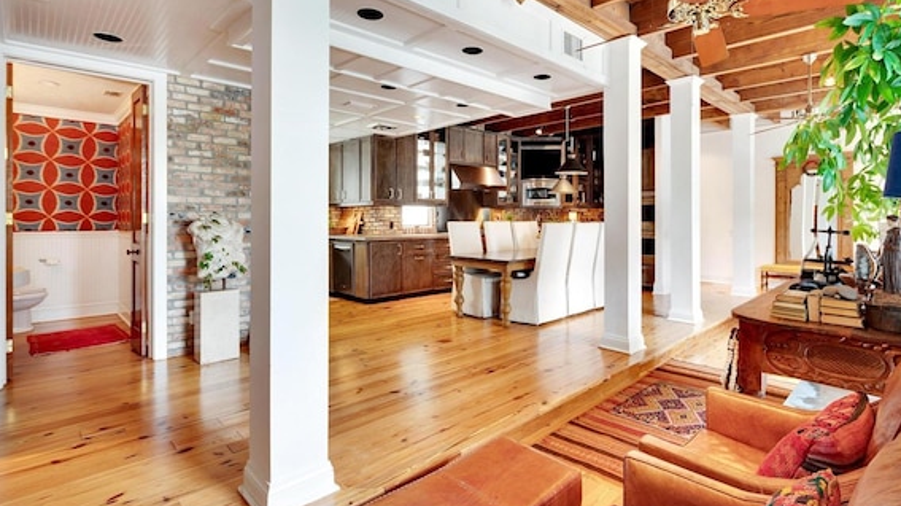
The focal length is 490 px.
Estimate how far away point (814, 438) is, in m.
1.391
